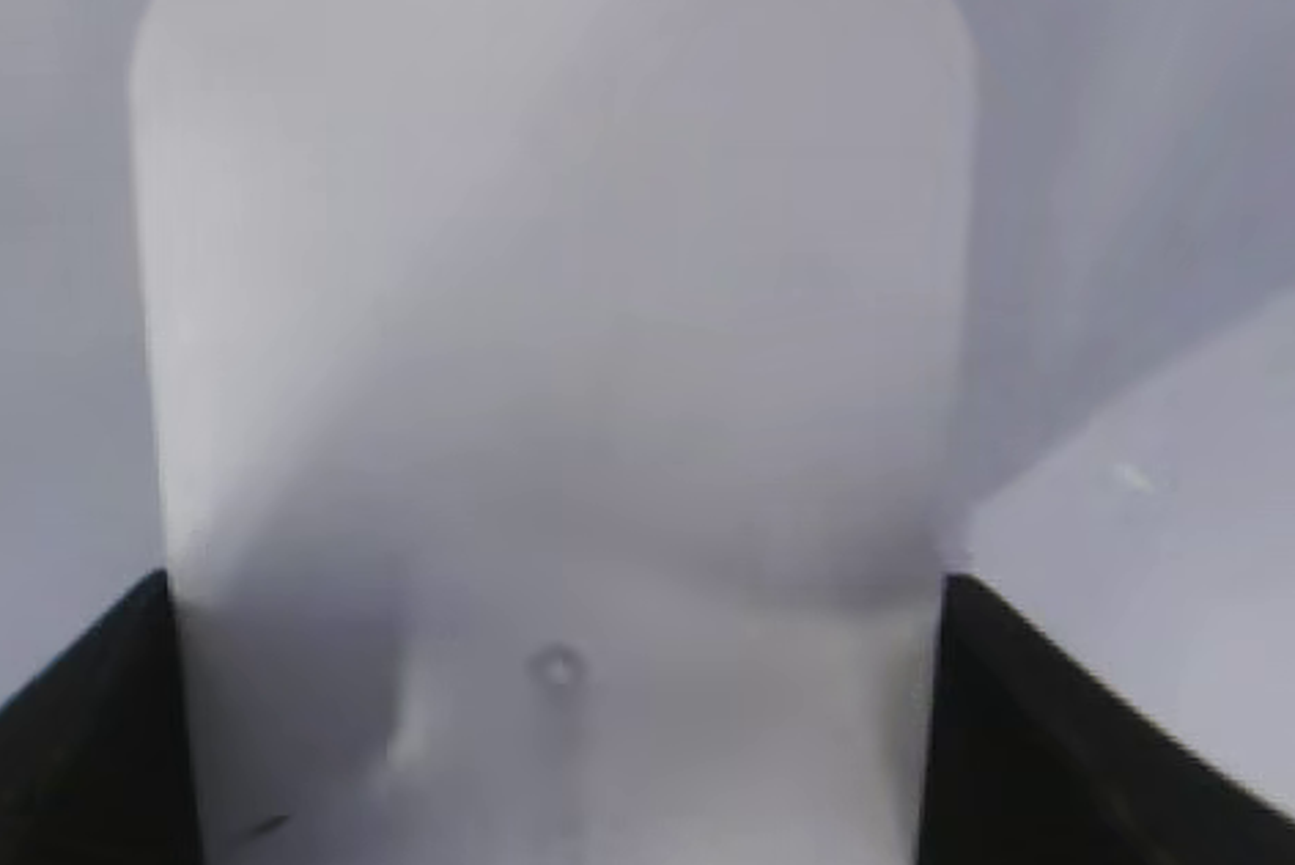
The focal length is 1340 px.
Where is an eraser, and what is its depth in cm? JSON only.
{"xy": [550, 366], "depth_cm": 10.3}
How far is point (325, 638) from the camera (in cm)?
10.7
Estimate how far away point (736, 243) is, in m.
0.101
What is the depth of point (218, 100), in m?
0.099
